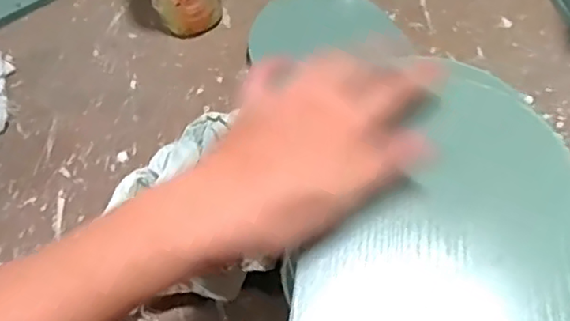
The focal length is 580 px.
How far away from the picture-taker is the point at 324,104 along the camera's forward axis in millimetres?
294

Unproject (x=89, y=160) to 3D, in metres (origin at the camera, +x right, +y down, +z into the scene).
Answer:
(-0.188, -0.002, 0.561)

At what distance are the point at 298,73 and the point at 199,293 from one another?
0.750 feet

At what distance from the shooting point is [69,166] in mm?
559

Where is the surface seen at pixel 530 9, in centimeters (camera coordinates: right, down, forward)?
(27.3, -16.7, 62.4)

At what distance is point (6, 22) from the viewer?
0.67 meters

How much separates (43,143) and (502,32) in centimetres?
49.1

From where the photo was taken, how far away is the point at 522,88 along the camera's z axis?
57.1 cm

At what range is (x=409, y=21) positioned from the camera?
62.2cm

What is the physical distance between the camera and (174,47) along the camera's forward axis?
2.047 ft

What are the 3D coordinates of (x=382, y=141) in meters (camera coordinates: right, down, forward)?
(0.049, -0.010, 0.292)

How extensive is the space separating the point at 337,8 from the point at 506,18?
0.18 metres

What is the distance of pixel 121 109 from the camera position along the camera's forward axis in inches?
23.13

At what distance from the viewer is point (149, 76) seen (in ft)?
1.99

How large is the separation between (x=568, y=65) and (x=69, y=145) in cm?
51.0

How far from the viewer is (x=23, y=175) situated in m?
0.56
